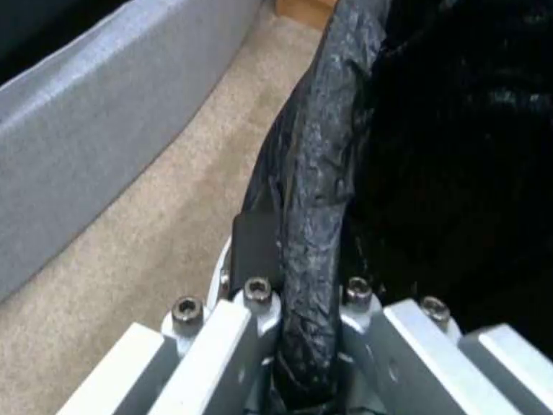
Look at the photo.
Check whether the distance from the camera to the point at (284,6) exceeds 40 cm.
Yes
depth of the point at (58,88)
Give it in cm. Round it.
Its depth is about 38 cm.
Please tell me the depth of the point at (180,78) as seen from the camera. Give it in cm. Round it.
55 cm or so.
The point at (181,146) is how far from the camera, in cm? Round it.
Close to 59 cm.
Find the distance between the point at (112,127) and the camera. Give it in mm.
It's 465 mm away.
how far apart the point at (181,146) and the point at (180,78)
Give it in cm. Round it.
approx 9 cm
